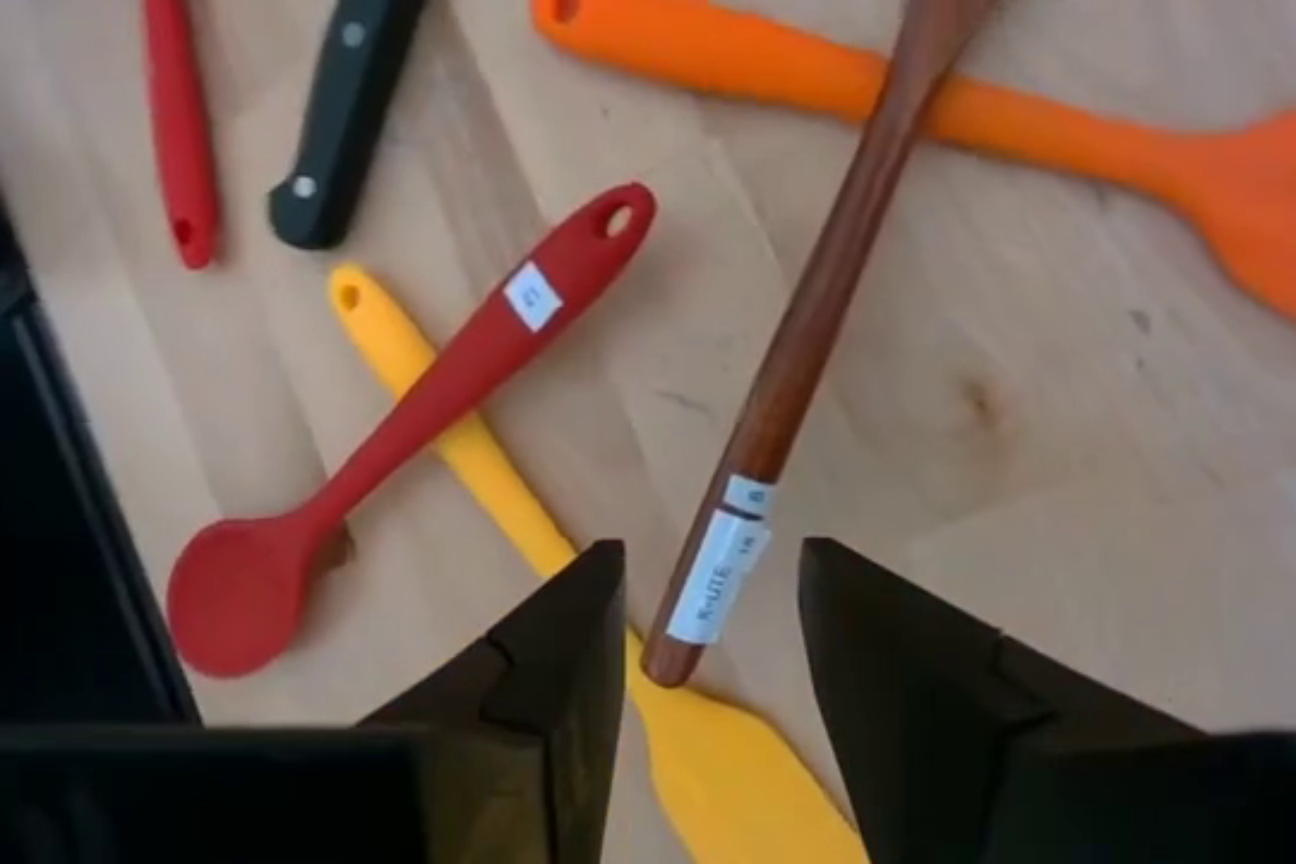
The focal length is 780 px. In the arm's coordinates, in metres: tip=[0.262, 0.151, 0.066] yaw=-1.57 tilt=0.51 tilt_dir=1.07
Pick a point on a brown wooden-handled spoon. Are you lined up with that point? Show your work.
Brown wooden-handled spoon: at (730, 536)
Where the gripper would land: (822, 478)
Gap right in the image ≈ -0.013 m
Gap up in the image ≈ -0.009 m
Image right, in the arm's axes = (cos(yaw), sin(yaw)) = (cos(-1.57), sin(-1.57)) = (0.001, -1.000)
Image up, in the arm's axes = (-sin(yaw), cos(yaw)) = (1.000, 0.001)
Move = gap right * image right + gap up * image up = -0.013 * (0.001, -1.000) + (-0.009) * (1.000, 0.001) = (-0.009, 0.013) m
Target = tip + move = (0.262, 0.151) + (-0.009, 0.013) = (0.253, 0.164) m
Distance to move = sqrt((-0.009)^2 + 0.013^2) = 0.016 m
Lined up (within 0.02 m)? 0.016 < 0.02, so yes
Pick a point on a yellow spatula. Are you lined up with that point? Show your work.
Yellow spatula: at (752, 812)
Where the gripper would land: (822, 478)
Gap right in the image ≈ -0.013 m
Gap up in the image ≈ -0.083 m
Image right, in the arm's axes = (cos(yaw), sin(yaw)) = (cos(-1.57), sin(-1.57)) = (0.001, -1.000)
Image up, in the arm's axes = (-sin(yaw), cos(yaw)) = (1.000, 0.001)
Move = gap right * image right + gap up * image up = -0.013 * (0.001, -1.000) + (-0.083) * (1.000, 0.001) = (-0.083, 0.013) m
Target = tip + move = (0.262, 0.151) + (-0.083, 0.013) = (0.179, 0.164) m
Distance to move = sqrt((-0.083)^2 + 0.013^2) = 0.084 m
Lined up (within 0.02 m)? 0.084 >= 0.02, so no
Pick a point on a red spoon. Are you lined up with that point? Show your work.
Red spoon: at (243, 565)
Where the gripper would land: (822, 478)
Gap right in the image ≈ -0.164 m
Gap up in the image ≈ -0.036 m
Image right, in the arm's axes = (cos(yaw), sin(yaw)) = (cos(-1.57), sin(-1.57)) = (0.001, -1.000)
Image up, in the arm's axes = (-sin(yaw), cos(yaw)) = (1.000, 0.001)
Move = gap right * image right + gap up * image up = -0.164 * (0.001, -1.000) + (-0.036) * (1.000, 0.001) = (-0.036, 0.164) m
Target = tip + move = (0.262, 0.151) + (-0.036, 0.164) = (0.226, 0.315) m
Distance to move = sqrt((-0.036)^2 + 0.164^2) = 0.168 m
Lined up (within 0.02 m)? 0.168 >= 0.02, so no
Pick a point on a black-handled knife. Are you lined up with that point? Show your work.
Black-handled knife: at (308, 202)
Where the gripper would land: (822, 478)
Gap right in the image ≈ -0.133 m
Gap up in the image ≈ 0.067 m
Image right, in the arm's axes = (cos(yaw), sin(yaw)) = (cos(-1.57), sin(-1.57)) = (0.001, -1.000)
Image up, in the arm's axes = (-sin(yaw), cos(yaw)) = (1.000, 0.001)
Move = gap right * image right + gap up * image up = -0.133 * (0.001, -1.000) + 0.067 * (1.000, 0.001) = (0.067, 0.133) m
Target = tip + move = (0.262, 0.151) + (0.067, 0.133) = (0.329, 0.284) m
Distance to move = sqrt(0.067^2 + 0.133^2) = 0.149 m
Lined up (within 0.02 m)? 0.149 >= 0.02, so no
